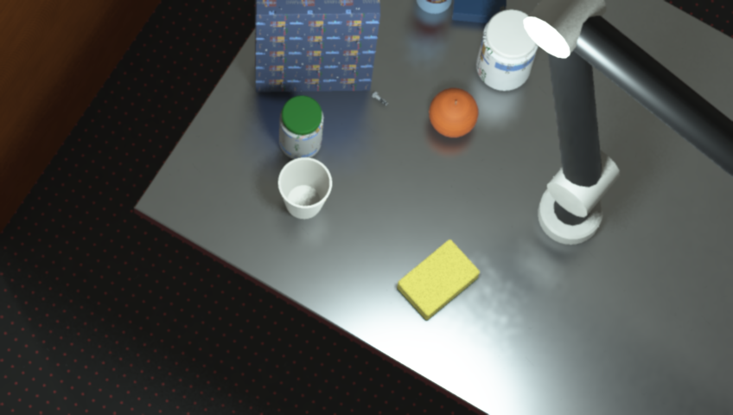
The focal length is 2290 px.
What is the depth value of the sponge seen at (437,280) in meters? Number only. 3.58
How much distance separates the camera from the jar seen at (301,127) in meters? Number only. 3.56
At what distance from the camera does the cup seen at (304,187) appear in meters? Number only. 3.65
The surface at (119,355) or the surface at (353,77): which one is nearer the camera? surface at (353,77)
What's the z-distance of the surface at (512,77) from the camera in meters? Number only. 3.67
Distance of the surface at (290,67) from the lens in meters? Number only. 3.61
So which is further, the surface at (207,314) or the surface at (384,19)? surface at (207,314)
Please report the distance between the lens and the surface at (498,26). I need it in meters. Number only. 3.61
